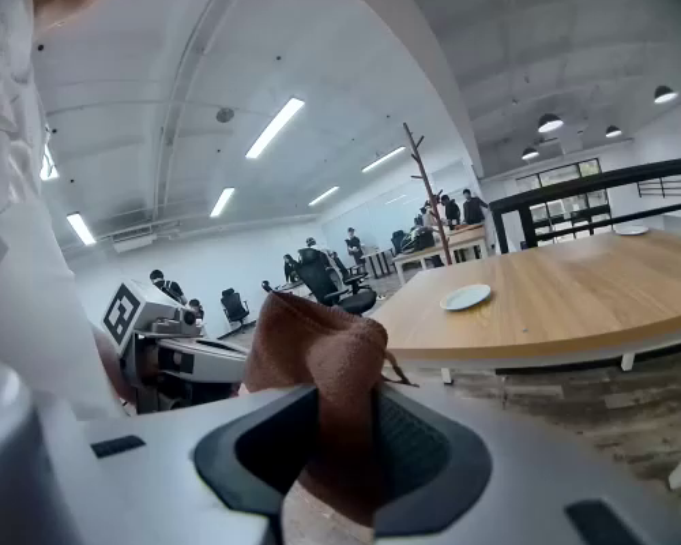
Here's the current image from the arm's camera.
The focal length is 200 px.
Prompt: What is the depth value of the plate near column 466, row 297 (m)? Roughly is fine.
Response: Approx. 0.52 m

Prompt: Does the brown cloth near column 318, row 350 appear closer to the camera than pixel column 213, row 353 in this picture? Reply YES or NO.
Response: YES

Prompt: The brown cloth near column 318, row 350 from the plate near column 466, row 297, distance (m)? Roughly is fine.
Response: Approx. 0.55 m

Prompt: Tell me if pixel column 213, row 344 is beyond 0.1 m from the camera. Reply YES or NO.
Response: YES

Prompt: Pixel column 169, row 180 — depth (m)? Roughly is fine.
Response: Approx. 3.11 m

